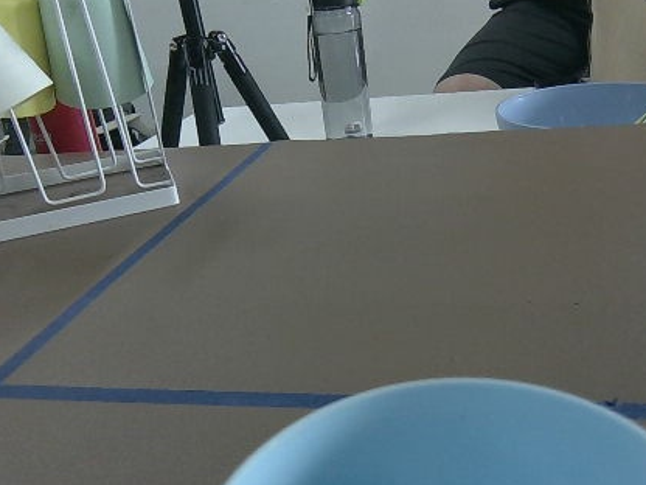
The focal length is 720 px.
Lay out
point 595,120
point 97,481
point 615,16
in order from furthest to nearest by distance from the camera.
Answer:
point 615,16
point 595,120
point 97,481

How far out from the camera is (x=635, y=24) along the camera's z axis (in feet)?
3.586

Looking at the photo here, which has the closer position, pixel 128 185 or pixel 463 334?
pixel 463 334

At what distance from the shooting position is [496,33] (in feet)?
4.637

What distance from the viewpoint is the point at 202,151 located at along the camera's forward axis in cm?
68.5

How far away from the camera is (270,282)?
0.399 m

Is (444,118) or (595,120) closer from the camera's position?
(595,120)

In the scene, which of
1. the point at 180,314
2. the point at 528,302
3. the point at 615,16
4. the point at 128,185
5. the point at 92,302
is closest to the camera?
the point at 528,302

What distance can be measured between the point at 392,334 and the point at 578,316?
85 millimetres

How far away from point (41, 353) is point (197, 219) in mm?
173

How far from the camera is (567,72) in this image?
1.413 meters

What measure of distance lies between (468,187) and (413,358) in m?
0.222

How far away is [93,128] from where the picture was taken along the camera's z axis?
570 millimetres

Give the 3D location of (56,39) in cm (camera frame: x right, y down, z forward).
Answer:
(-18.9, -14.4, 53.3)

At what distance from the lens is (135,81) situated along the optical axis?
0.567 metres

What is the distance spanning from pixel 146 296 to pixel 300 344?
11.3 centimetres

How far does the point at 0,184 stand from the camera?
1.996 ft

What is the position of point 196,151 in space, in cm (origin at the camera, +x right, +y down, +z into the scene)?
(-11.8, -8.5, 68.8)

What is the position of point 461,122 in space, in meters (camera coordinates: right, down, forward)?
(0.209, -0.181, 1.084)

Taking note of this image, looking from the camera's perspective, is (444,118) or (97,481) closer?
(97,481)

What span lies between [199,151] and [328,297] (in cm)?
35.4

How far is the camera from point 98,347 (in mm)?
355

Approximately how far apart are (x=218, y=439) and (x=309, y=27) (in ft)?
2.640
